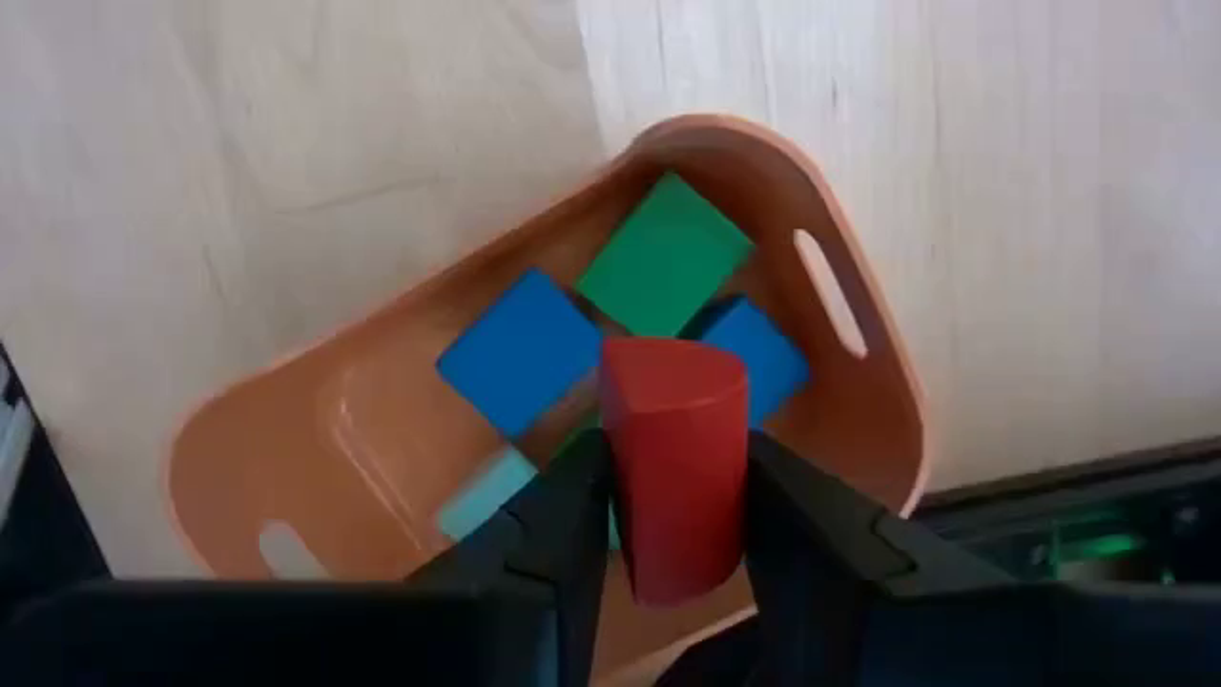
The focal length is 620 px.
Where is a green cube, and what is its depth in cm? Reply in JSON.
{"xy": [664, 252], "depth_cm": 16.2}
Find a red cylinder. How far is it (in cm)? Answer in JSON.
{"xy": [672, 458], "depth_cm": 8.5}
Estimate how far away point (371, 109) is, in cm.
16.8
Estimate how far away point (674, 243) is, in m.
0.161
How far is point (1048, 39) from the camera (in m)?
0.167
